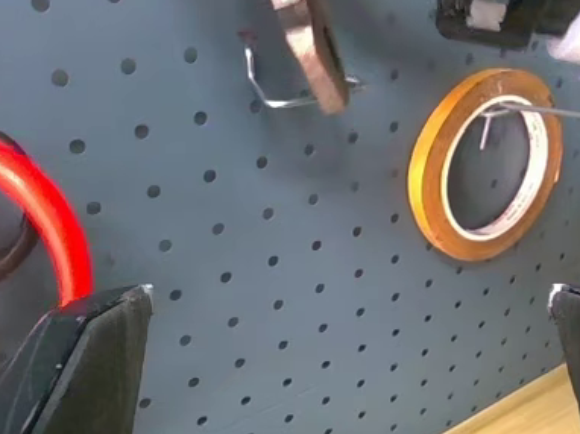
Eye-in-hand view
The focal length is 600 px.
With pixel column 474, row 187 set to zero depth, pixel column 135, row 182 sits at -10 centimeters.
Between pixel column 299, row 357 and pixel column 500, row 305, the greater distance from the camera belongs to pixel column 500, row 305.
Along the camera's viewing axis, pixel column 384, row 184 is 30 centimeters out.
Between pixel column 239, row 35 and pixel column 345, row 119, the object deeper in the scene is pixel column 345, row 119.
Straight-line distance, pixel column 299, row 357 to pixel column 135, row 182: 13 centimeters.
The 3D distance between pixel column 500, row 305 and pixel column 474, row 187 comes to 10 centimeters.
